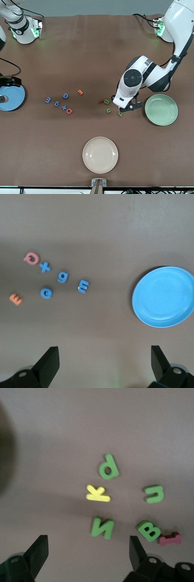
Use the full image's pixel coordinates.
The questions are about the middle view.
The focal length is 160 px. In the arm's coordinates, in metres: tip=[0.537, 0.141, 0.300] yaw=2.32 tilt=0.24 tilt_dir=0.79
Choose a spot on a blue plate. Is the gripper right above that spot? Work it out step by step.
Blue plate: at (164, 297)
Spot straight below the gripper: (109, 275)
Offset right in the image ≈ 0.169 m
Offset up in the image ≈ -0.072 m
Image right, in the arm's axes = (cos(yaw), sin(yaw)) = (cos(2.32), sin(2.32)) = (-0.681, 0.732)
Image up, in the arm's axes = (-sin(yaw), cos(yaw)) = (-0.732, -0.681)
Move = offset right · image right + offset up · image up = 0.169 · (-0.681, 0.732) + (-0.072) · (-0.732, -0.681) = (-0.062, 0.173) m
Target = tip + move = (0.537, 0.141) + (-0.062, 0.173) = (0.475, 0.314) m
Length of the move = √((-0.062)² + 0.173²) = 0.184 m
Lined up (within 0.02 m)? 0.184 ≥ 0.02, so no
